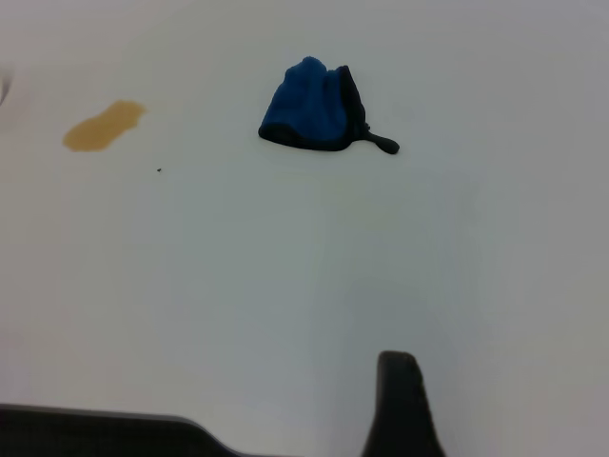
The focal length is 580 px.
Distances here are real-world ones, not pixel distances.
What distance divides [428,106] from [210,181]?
25.6 cm

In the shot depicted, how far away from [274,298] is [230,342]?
0.055m

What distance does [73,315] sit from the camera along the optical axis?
514 millimetres

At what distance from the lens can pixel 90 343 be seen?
0.500m

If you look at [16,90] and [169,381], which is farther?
[16,90]

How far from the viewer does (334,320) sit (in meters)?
0.508

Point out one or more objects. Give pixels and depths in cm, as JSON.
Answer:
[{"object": "rag", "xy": [314, 107], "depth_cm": 62.5}]

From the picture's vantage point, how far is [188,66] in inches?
26.84

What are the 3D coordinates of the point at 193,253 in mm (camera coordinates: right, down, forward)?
(-100, 19, 546)

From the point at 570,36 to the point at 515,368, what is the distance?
43.8 cm

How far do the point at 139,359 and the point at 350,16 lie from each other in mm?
487

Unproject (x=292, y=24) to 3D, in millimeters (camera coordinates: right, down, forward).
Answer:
(-8, -259, 720)

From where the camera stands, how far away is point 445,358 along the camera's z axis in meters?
0.489

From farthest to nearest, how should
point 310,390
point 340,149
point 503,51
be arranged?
point 503,51, point 340,149, point 310,390

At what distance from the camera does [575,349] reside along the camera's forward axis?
19.35 inches

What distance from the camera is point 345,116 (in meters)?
0.624

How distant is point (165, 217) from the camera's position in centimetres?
56.8
